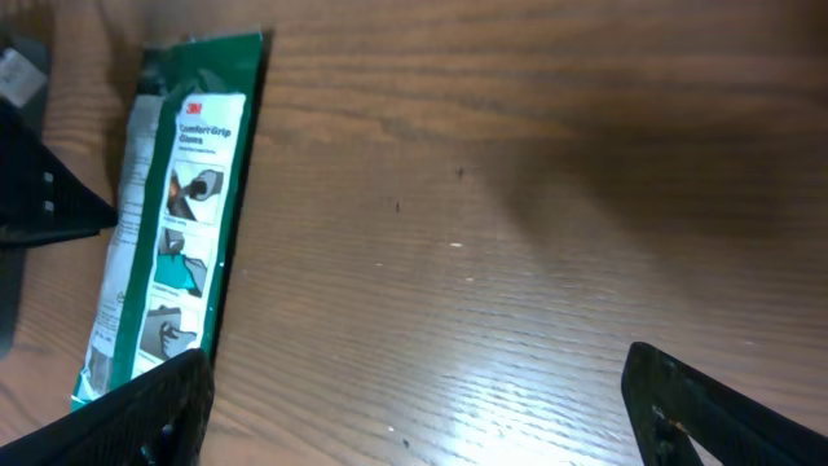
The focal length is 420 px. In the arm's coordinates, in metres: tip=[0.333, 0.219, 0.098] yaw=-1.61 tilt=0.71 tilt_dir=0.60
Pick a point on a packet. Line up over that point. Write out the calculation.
Packet: at (188, 128)
Where the gripper would land: (519, 335)
Gap right in the picture ≈ -0.219 m
Gap up in the picture ≈ 0.128 m
Picture right, in the arm's axes = (cos(yaw), sin(yaw)) = (cos(-1.61), sin(-1.61)) = (-0.039, -0.999)
Picture up, in the arm's axes = (-sin(yaw), cos(yaw)) = (0.999, -0.039)
Move = gap right · picture right + gap up · picture up = -0.219 · (-0.039, -0.999) + 0.128 · (0.999, -0.039) = (0.136, 0.214) m
Target = tip + move = (0.333, 0.219) + (0.136, 0.214) = (0.469, 0.433) m
Length of the move = √(0.136² + 0.214²) = 0.254 m
Lined up already (within 0.02 m)? 0.254 ≥ 0.02, so no
